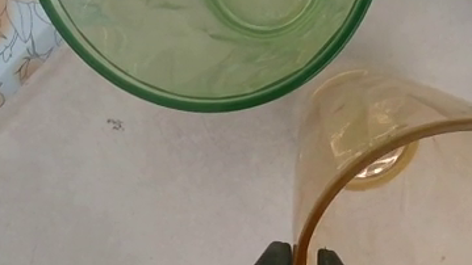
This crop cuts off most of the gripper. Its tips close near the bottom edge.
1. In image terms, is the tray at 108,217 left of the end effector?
yes
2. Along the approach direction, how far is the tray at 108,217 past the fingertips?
Roughly 91 mm.
